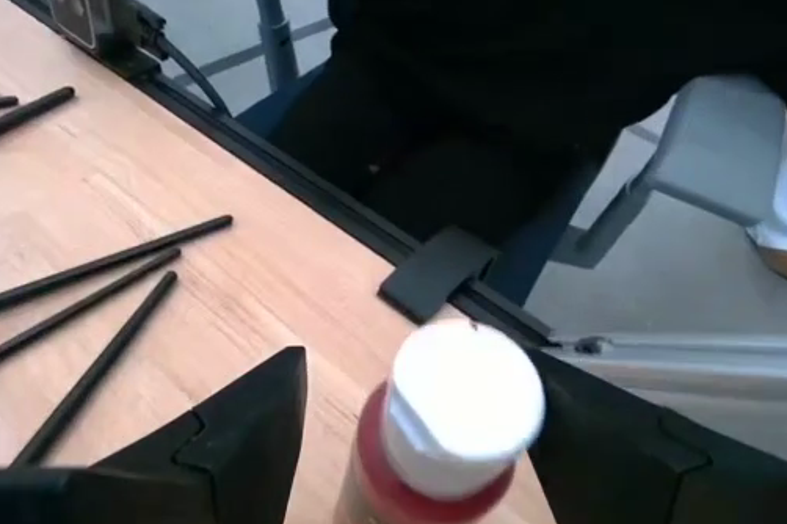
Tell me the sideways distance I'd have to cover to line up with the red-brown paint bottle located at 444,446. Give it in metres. Right 0.003 m
